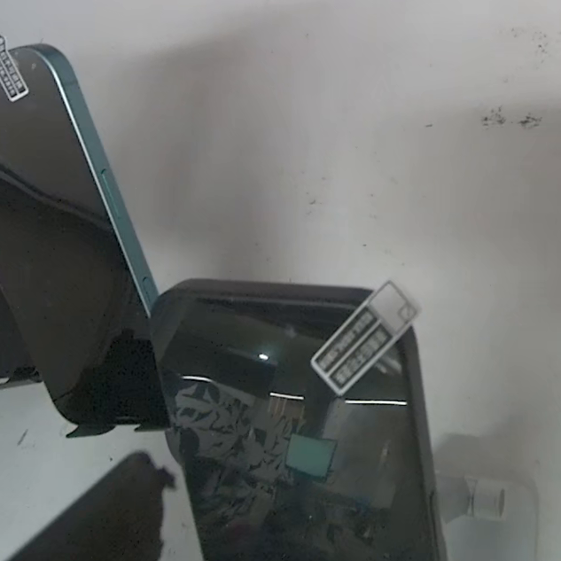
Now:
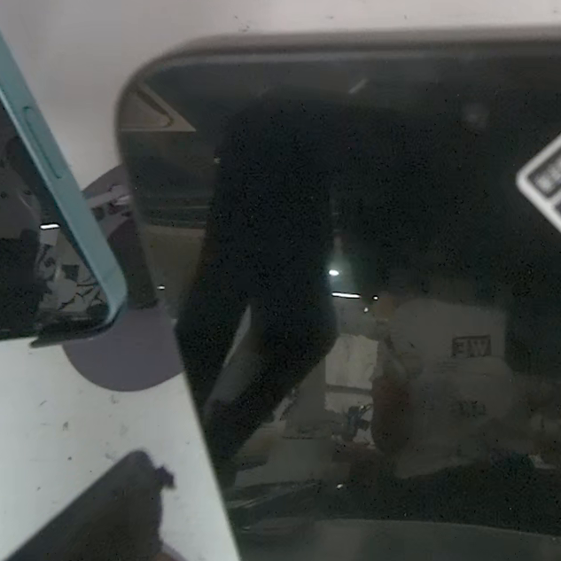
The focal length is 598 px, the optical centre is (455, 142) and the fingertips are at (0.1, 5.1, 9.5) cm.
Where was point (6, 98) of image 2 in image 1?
[134, 269]
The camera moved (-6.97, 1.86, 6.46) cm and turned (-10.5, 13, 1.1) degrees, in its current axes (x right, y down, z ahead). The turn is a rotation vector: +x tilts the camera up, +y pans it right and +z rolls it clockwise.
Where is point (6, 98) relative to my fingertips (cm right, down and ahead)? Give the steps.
Same point in image 1: (134, 269)
Lens distortion: small, but non-square pixels can throw off triangulation
Depth by eye ≈ 13.1 cm
Right of the camera = (x − centre x) × depth / focal length = (6 − 455) × 13.1 / 598 = -9.8 cm
Down from the camera = (y − centre y) × depth / focal length = (98 − 142) × 13.1 / 598 = -1.0 cm
From the fingertips = (right, down, depth) − fingertips = (-9.8, -1.0, 13.1) − (0.1, 5.1, 9.5) = (-9.9, -6.1, 3.6) cm
Between the fingers? no
